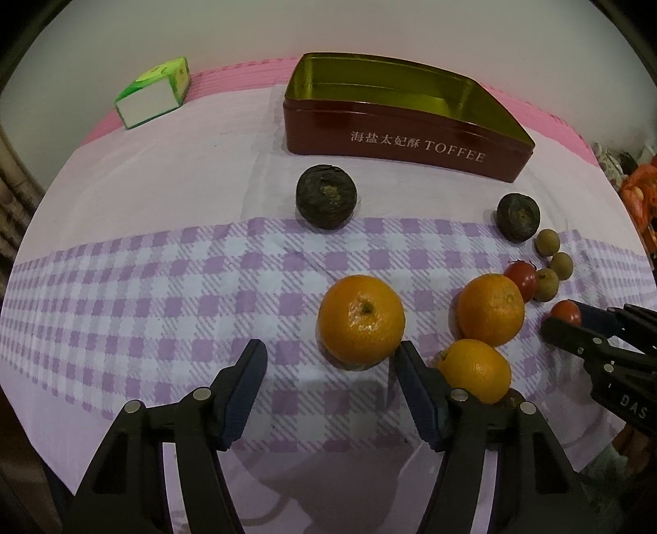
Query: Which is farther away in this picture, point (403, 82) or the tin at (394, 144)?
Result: point (403, 82)
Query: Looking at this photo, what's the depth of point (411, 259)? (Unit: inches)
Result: about 5.7 in
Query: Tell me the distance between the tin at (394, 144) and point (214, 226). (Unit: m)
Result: about 0.143 m
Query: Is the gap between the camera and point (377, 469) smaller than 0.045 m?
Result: no
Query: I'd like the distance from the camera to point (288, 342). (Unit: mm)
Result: about 123 mm
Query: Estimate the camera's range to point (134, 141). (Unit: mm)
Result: about 223 mm
